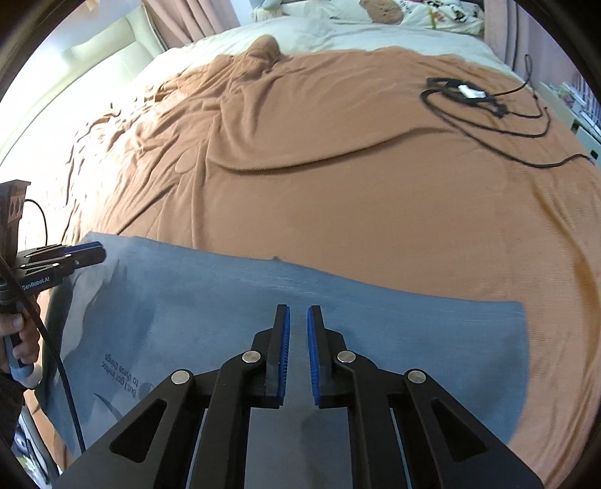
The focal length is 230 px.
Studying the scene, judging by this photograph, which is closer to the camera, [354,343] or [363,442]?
[363,442]

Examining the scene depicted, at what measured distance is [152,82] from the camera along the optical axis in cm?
58.1

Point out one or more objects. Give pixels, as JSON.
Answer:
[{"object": "blanket", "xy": [338, 188]}]

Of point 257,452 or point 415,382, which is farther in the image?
point 257,452

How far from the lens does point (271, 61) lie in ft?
1.32

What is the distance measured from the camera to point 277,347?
0.294ft

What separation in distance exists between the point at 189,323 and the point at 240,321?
0.04m

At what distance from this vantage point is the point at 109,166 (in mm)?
418

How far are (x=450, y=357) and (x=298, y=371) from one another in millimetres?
94

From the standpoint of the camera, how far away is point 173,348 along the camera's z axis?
0.16 meters

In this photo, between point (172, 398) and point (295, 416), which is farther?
point (295, 416)

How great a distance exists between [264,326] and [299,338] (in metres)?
0.03

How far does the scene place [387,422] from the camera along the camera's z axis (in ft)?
0.17

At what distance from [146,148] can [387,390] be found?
52.2 centimetres

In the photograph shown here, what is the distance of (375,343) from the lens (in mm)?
129

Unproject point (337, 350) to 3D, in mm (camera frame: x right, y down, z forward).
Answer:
(17, 40, 91)

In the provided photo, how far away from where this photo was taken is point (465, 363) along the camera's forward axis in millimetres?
106

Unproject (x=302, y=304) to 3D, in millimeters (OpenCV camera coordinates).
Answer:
(4, 34, 152)
